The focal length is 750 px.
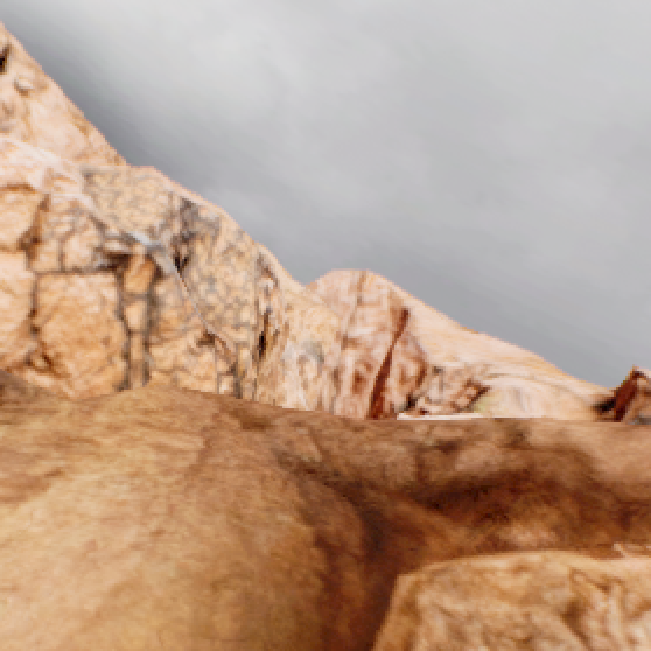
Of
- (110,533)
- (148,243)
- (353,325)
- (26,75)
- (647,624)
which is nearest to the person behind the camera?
(110,533)

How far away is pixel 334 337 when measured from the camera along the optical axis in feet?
176

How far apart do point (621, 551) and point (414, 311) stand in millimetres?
46161

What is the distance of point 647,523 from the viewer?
566 centimetres

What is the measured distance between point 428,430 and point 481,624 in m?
2.65

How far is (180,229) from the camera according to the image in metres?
36.6

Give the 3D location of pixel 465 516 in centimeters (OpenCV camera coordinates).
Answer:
(104, 146, 554)

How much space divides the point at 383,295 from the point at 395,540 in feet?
165

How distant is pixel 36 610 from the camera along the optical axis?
9.05 ft

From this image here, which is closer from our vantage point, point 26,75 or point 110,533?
point 110,533

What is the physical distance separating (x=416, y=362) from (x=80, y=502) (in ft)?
144

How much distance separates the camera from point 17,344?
2923 cm

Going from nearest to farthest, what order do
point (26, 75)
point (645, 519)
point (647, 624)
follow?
1. point (647, 624)
2. point (645, 519)
3. point (26, 75)

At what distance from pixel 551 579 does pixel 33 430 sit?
11.4 feet

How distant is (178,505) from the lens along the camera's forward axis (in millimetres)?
3783

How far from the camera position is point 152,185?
3653 centimetres

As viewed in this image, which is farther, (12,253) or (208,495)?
(12,253)

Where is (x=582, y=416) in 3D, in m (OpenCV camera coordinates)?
(13.79, 5.28, 41.88)

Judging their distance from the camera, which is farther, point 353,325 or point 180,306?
point 353,325

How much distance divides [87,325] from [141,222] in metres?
5.73

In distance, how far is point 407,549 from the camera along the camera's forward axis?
183 inches

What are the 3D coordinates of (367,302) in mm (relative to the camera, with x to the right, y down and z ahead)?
(2749, -1170, 54696)

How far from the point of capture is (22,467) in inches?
142
